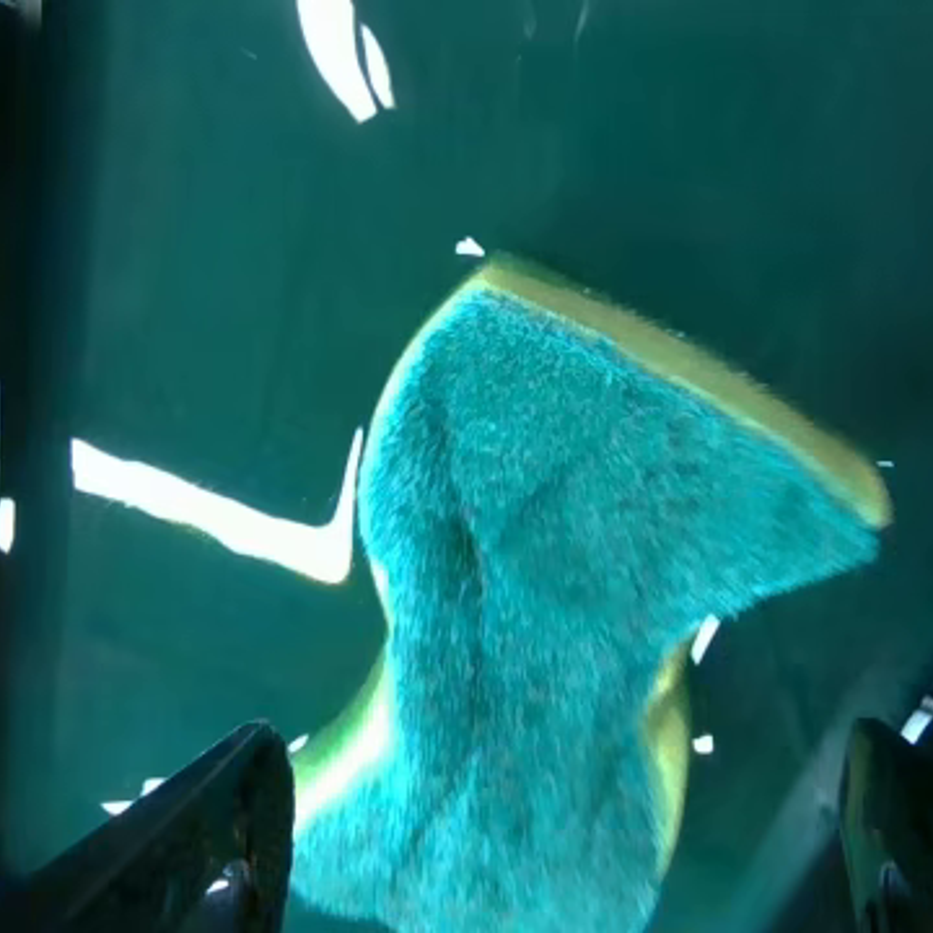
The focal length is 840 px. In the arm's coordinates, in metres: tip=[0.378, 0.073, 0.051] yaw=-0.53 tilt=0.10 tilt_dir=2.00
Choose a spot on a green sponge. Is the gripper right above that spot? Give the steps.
Green sponge: pixel (566, 571)
Spot straight below the gripper: (577, 620)
Gap right in the image ≈ -0.001 m
Gap up in the image ≈ 0.008 m
Image right, in the arm's axes = (cos(yaw), sin(yaw)) = (cos(-0.53), sin(-0.53)) = (0.863, -0.506)
Image up, in the arm's axes = (-sin(yaw), cos(yaw)) = (0.506, 0.863)
Move = gap right × image right + gap up × image up = -0.001 × (0.863, -0.506) + 0.008 × (0.506, 0.863) = (0.003, 0.007) m
Target = tip + move = (0.378, 0.073) + (0.003, 0.007) = (0.381, 0.080) m
Distance to move = √(0.003² + 0.007²) = 0.008 m
Lined up (within 0.02 m)? 0.008 < 0.02, so yes
